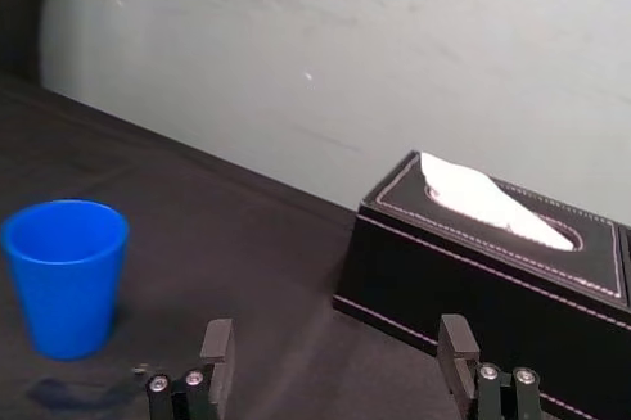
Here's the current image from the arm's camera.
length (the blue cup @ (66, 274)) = 10cm
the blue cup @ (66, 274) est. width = 6cm
